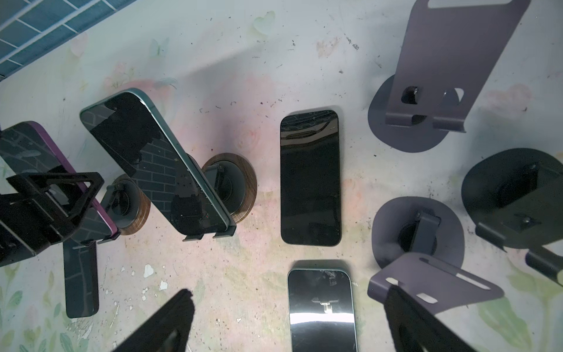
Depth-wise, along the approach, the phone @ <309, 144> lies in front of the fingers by 17.0 centimeters.
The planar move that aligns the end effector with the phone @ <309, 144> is 3.1 centimeters right and 1.9 centimeters up.
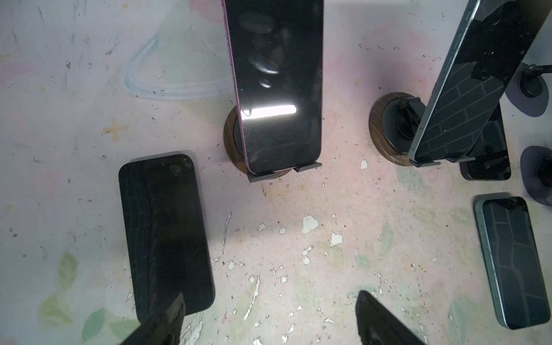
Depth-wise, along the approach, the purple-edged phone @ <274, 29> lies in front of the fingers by 10.3 centimeters.
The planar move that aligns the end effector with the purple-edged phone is 0.6 centimeters right and 11.9 centimeters up.
